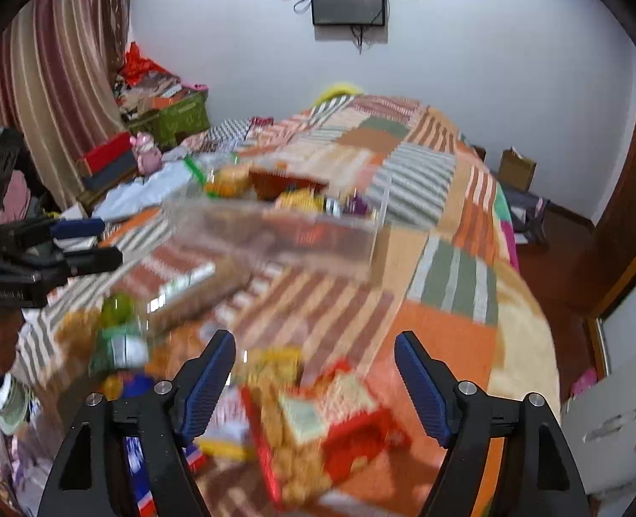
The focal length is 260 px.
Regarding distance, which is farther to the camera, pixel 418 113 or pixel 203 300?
pixel 418 113

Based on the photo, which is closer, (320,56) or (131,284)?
(131,284)

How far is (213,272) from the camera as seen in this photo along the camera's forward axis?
0.235 meters

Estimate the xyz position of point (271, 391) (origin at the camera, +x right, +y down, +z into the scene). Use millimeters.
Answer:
(-28, 80, 141)

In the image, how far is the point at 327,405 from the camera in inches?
5.21

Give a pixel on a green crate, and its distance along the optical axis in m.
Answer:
(173, 116), 1.275 m

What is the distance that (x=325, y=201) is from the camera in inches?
10.96

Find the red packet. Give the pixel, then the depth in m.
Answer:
[321, 429], 0.121 m

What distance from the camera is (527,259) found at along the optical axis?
1069 millimetres

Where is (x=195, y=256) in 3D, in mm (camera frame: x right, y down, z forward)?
(-152, -3, 301)

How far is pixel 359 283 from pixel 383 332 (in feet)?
0.214

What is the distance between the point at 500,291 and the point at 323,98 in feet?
5.096

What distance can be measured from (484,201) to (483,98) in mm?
1242

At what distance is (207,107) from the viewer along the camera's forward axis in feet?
5.193

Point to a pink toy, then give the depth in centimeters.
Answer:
[146, 152], 89.5 centimeters

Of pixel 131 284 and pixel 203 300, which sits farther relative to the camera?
pixel 131 284

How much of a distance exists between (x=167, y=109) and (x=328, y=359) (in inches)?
66.58

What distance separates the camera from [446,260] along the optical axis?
0.918ft

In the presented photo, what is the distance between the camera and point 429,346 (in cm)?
19.7

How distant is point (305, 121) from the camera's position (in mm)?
608
